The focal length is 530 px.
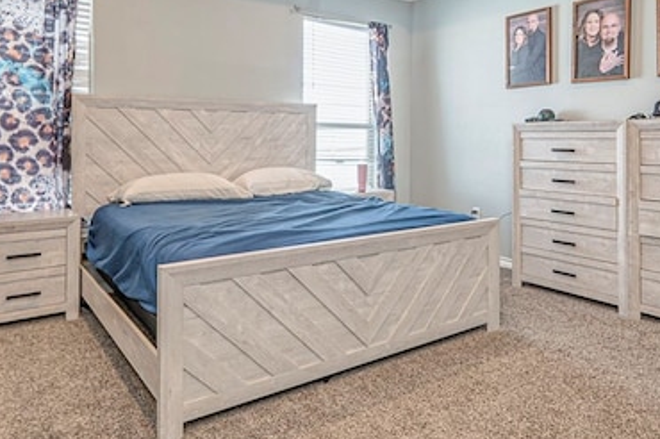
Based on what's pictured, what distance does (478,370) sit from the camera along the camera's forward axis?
2.61m

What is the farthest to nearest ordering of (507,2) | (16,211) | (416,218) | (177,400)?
(507,2) → (16,211) → (416,218) → (177,400)

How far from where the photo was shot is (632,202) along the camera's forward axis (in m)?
3.21

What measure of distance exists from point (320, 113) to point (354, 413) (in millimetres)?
3155

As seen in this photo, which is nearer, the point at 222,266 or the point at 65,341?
the point at 222,266

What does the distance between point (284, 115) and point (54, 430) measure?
9.61 ft

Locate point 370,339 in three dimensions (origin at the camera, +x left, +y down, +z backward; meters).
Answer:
(-0.20, 0.56, -2.60)

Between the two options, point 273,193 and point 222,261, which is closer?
point 222,261

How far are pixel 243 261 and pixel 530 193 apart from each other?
251cm

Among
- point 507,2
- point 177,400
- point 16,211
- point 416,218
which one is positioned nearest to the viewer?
point 177,400

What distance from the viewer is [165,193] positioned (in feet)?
11.8

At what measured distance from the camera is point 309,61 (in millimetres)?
4735

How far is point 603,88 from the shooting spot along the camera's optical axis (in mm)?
3713

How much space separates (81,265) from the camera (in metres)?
3.51

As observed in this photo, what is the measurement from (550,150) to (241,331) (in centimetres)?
259

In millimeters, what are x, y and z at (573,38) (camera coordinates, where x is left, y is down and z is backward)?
(-1878, -1394, -3850)

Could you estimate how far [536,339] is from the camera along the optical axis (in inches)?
117

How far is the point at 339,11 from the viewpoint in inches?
190

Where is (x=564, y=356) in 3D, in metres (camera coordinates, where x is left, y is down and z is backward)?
(-1.21, 0.69, -2.76)

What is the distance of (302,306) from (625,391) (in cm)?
147

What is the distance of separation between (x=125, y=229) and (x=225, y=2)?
2291 millimetres

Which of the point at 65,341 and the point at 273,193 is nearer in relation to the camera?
the point at 65,341

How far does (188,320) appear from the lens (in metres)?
2.08
